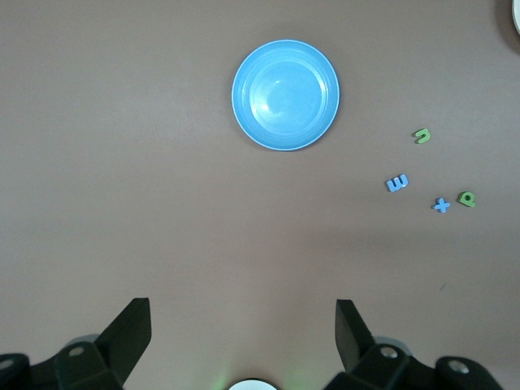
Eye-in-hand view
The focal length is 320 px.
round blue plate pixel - 286,95
